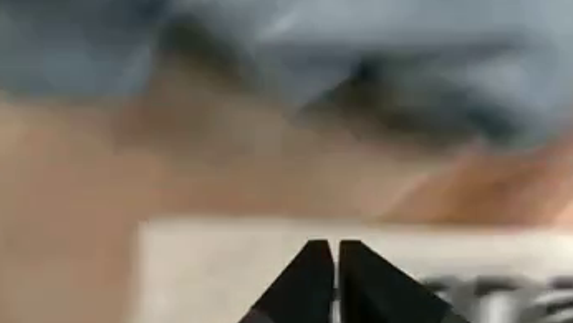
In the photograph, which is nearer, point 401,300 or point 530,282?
point 401,300

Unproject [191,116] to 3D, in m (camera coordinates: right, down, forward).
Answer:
(-0.030, -0.014, 0.170)

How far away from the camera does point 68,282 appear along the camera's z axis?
6.49 inches

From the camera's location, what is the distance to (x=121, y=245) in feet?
0.55

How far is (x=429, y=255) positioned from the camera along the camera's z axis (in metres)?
0.18

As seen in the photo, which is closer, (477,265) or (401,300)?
(401,300)

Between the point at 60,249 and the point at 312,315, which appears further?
the point at 60,249

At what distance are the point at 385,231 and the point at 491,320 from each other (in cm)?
5.1

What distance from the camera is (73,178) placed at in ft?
0.53

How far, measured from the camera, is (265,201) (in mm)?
178

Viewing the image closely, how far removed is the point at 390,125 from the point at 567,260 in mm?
84

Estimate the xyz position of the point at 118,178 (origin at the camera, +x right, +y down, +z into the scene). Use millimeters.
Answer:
(-52, 5, 166)

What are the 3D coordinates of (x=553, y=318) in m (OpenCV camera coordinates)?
(0.098, 0.058, 0.195)

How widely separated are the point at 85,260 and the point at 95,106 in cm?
4.8

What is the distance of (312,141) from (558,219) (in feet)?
0.34

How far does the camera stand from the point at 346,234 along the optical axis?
0.603ft

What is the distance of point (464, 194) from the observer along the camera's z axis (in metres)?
0.19

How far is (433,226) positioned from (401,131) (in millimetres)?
35

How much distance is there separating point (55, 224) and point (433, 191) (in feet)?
0.41

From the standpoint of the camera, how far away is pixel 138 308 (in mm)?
170

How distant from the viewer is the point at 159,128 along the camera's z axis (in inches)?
6.60
